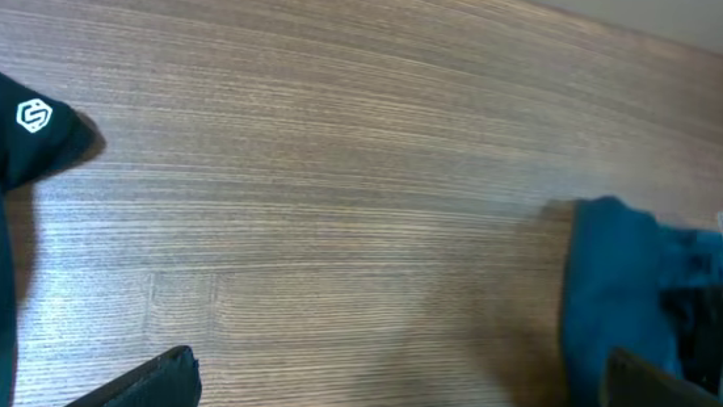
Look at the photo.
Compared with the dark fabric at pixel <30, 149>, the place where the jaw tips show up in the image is lower.
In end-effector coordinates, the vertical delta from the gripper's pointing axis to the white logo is 0.018 metres up.
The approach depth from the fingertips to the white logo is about 0.175 metres.
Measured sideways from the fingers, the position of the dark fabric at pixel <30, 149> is 0.217 metres left.
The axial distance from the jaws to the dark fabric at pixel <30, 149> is 0.166 metres.
